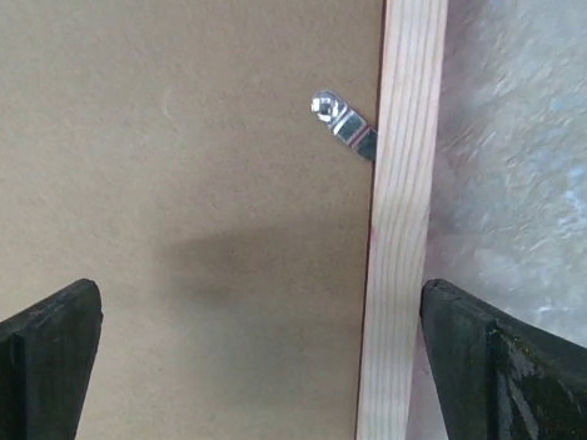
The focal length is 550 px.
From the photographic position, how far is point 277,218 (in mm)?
161

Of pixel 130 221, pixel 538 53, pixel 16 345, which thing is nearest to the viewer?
pixel 16 345

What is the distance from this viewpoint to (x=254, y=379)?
17.1 cm

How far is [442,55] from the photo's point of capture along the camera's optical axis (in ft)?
0.449

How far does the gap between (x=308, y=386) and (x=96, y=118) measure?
105 millimetres

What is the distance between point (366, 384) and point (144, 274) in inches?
2.99

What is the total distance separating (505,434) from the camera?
0.100m

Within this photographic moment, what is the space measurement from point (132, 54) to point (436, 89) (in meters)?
0.087

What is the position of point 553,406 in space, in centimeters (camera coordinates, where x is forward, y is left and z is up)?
(8.3, -3.9, -2.8)

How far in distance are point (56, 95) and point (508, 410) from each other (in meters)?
0.148

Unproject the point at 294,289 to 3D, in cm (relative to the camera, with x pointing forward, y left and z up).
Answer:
(16.3, 0.0, -2.1)

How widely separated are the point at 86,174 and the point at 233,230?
0.164ft

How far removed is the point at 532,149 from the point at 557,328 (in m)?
0.053

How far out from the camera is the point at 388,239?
0.145 meters

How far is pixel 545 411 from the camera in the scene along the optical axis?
0.282 feet

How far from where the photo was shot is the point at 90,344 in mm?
136

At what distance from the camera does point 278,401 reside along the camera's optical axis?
0.171m

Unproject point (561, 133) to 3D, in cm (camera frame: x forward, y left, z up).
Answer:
(15.0, -7.2, 2.3)

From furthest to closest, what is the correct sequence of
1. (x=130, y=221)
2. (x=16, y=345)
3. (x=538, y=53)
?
(x=130, y=221) > (x=538, y=53) > (x=16, y=345)

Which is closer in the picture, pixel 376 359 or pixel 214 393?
pixel 376 359

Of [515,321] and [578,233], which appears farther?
[578,233]

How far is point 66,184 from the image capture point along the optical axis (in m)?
0.169

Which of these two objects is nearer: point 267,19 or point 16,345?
point 16,345
